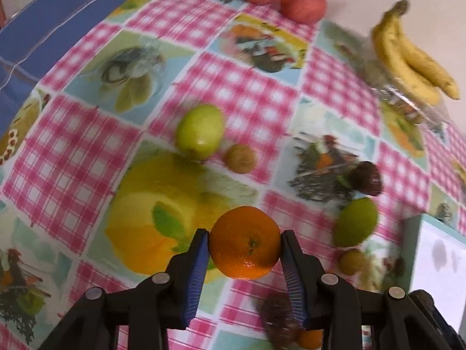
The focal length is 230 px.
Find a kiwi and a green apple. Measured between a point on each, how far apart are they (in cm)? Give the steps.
Kiwi: at (240, 157), depth ≈ 18.3 cm
Green apple: at (199, 132), depth ≈ 16.7 cm
Offset in the image plane ≈ 3.5 cm
Depth offset = 18.3 − 16.7 = 1.6 cm
Straight-line distance = √(offset in the image plane² + depth offset²) = √(3.5² + 1.6²) = 3.8 cm
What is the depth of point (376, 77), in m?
0.274
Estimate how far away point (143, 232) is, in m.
0.163
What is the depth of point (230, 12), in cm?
27.5
